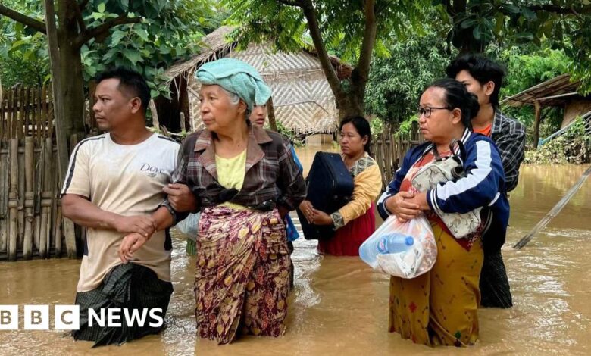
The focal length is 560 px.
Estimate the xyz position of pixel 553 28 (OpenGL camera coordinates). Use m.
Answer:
(2.92, 1.69, -6.37)

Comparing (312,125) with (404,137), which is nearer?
(404,137)

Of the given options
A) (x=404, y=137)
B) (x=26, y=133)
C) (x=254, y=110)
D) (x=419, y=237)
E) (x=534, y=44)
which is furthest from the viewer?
(x=404, y=137)

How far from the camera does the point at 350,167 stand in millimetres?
5461

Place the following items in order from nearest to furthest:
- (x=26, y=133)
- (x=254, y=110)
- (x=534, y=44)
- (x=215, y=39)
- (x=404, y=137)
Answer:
(x=254, y=110) < (x=534, y=44) < (x=26, y=133) < (x=404, y=137) < (x=215, y=39)

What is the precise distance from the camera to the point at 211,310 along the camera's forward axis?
324 centimetres

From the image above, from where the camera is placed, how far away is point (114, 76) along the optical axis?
131 inches

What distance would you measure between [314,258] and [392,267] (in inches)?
109

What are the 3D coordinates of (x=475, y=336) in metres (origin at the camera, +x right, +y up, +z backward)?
(1.03, -0.91, -3.24)

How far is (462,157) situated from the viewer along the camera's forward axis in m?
3.09

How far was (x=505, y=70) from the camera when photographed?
3.78m

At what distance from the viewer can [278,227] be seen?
331cm

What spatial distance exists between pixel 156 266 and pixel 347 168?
8.26 feet

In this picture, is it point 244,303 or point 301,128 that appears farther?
point 301,128

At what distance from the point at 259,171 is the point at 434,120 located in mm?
1025

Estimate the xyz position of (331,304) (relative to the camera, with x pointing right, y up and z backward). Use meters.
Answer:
(0.27, -0.94, -4.22)

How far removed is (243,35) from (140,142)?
20.4 ft

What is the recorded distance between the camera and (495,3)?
15.0ft

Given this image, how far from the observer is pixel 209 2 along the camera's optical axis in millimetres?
7391

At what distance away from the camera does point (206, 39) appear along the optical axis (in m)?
18.9

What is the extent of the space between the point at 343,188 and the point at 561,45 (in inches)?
132

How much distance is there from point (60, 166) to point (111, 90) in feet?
7.46

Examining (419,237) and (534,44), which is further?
(534,44)
